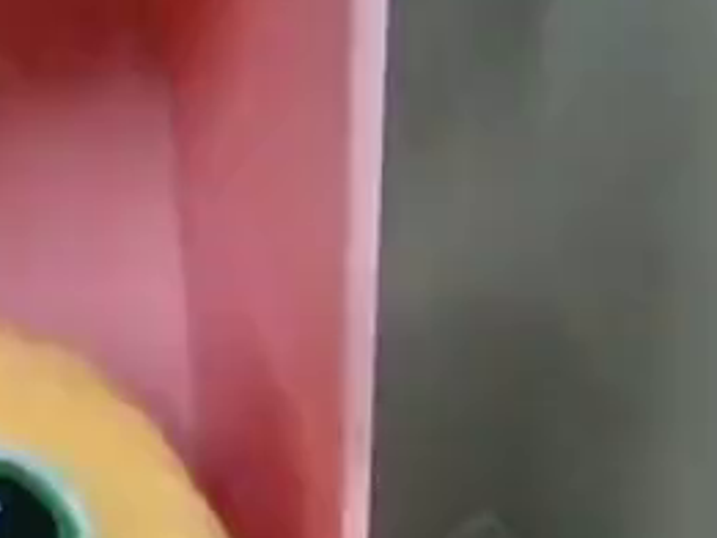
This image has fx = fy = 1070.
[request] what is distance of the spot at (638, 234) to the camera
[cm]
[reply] I'd estimate 28.8 cm.
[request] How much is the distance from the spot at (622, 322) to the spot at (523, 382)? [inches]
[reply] The distance is about 1.2 in.
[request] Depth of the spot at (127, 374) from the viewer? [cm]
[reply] Looks like 25.5 cm.
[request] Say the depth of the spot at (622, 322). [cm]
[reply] It's about 29.9 cm away.
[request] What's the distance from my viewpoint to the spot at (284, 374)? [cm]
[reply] It's about 18.4 cm away.
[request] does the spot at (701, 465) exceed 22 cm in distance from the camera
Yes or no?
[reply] yes
